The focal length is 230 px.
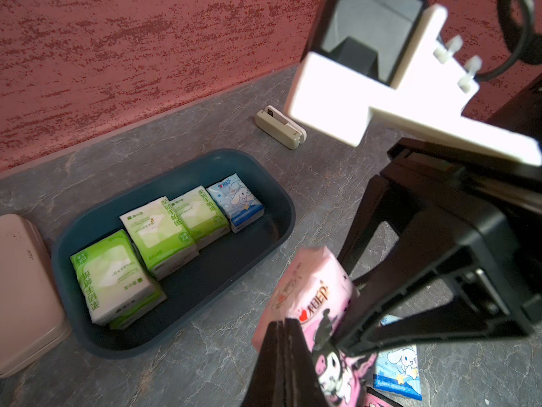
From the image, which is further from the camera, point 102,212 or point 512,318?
point 102,212

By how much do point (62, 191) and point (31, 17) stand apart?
0.209 meters

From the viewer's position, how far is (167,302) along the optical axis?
282 mm

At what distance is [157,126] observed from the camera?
0.442 m

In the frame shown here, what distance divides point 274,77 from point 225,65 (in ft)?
0.410

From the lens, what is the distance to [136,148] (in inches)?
16.10

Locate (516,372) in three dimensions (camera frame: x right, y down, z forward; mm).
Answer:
(314, 202, 274)

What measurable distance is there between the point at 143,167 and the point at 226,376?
0.314m

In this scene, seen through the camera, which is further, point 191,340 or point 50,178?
point 50,178

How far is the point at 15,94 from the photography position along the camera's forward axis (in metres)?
0.340

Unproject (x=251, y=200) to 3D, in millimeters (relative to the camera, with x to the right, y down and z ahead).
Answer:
(-28, -4, 336)

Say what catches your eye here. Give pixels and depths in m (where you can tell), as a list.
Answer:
- pink pocket tissue packet (312, 292): 0.102 m
- slim pink case (3, 289)
- dark teal storage box (289, 211): 0.303 m

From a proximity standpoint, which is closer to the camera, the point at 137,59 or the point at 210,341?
the point at 210,341

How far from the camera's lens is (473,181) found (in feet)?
0.294

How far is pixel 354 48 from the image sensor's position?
0.070 metres

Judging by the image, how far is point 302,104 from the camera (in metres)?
0.077

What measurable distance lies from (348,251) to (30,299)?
0.322 m

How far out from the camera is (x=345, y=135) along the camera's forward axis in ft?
0.259
